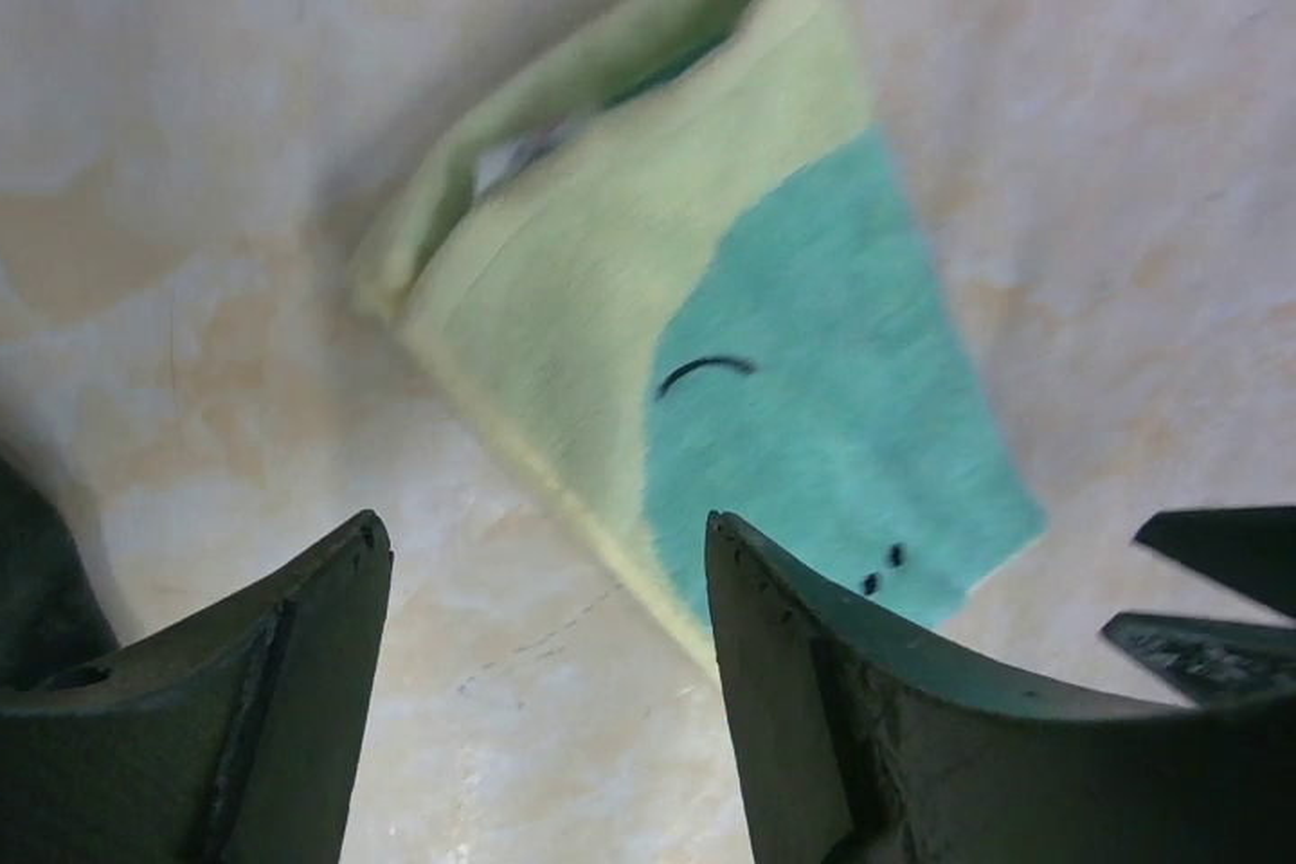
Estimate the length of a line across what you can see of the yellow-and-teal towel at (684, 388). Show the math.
True span ≈ 13.7 cm
Opposite edges: (555, 510), (899, 185)
Span in the image = √((899 - 555)² + (510 - 185)²) = 473 px
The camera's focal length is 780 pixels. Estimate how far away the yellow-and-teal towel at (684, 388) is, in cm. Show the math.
Distance from the camera = focal length · true span / span in the image = 780 · 13.7 / 473 = 22.6 cm
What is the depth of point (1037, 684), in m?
0.074
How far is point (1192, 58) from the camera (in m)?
0.266
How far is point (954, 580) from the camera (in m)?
0.277
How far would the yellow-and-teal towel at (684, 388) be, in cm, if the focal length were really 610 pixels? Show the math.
Distance from the camera = focal length · true span / span in the image = 610 · 13.7 / 473 = 17.7 cm
